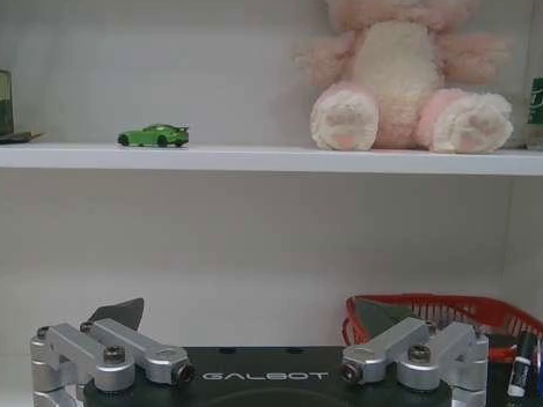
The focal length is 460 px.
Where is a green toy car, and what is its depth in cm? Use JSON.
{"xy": [162, 135], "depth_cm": 48.3}
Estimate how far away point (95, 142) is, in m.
0.616
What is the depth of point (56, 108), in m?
0.661
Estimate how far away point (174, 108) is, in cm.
66.0
